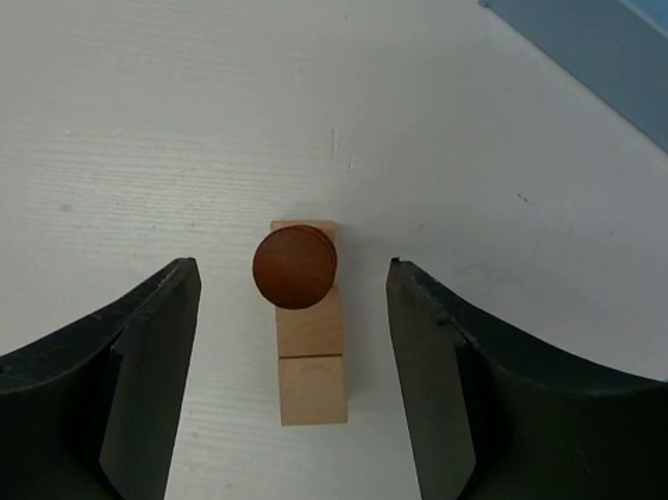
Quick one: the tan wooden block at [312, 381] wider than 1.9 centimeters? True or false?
True.
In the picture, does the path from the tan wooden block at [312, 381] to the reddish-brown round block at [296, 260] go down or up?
Up.
